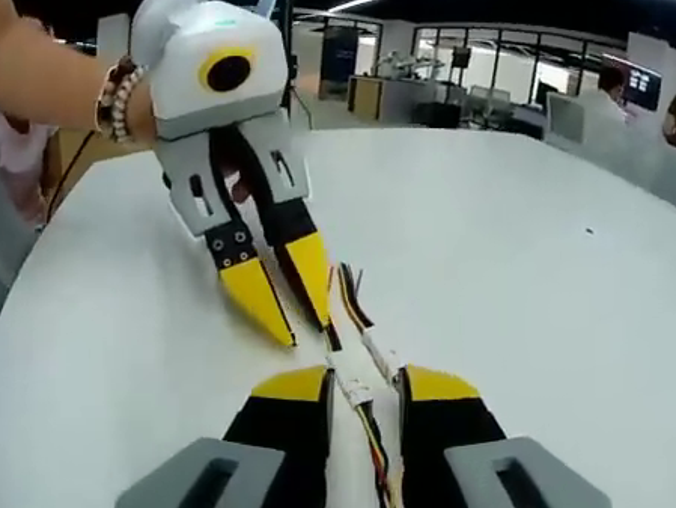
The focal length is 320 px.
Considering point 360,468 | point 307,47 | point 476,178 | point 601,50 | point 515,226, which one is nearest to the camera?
point 360,468

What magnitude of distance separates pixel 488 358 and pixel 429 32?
6.435 m

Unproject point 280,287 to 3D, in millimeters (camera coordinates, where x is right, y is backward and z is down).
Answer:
(-37, -203, 22)

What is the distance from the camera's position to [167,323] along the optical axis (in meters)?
0.167

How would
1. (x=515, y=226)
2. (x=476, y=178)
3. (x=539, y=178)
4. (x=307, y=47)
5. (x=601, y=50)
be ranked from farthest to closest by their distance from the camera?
(x=307, y=47)
(x=601, y=50)
(x=539, y=178)
(x=476, y=178)
(x=515, y=226)

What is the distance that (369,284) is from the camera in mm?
210

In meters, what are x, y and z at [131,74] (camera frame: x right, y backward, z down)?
(-0.145, -0.158, -0.118)

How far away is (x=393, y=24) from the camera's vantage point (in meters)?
4.750

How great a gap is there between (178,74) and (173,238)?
0.159m

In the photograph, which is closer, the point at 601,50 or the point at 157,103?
the point at 157,103

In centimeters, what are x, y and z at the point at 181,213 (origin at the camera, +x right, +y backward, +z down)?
(-8.0, -14.8, -1.9)

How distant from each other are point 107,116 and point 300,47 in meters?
5.848

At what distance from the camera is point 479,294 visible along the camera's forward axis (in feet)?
0.666

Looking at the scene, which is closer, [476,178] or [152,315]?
[152,315]

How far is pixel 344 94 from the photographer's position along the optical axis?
5197mm

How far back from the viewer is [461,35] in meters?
4.445

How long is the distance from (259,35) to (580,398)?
0.250 meters

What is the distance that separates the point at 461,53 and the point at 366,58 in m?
1.922

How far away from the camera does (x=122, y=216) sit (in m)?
0.270

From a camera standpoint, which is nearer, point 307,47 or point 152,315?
point 152,315

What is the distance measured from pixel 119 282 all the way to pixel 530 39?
6014 millimetres

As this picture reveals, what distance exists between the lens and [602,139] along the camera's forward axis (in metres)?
0.704

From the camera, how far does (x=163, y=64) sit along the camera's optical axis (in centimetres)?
11.1
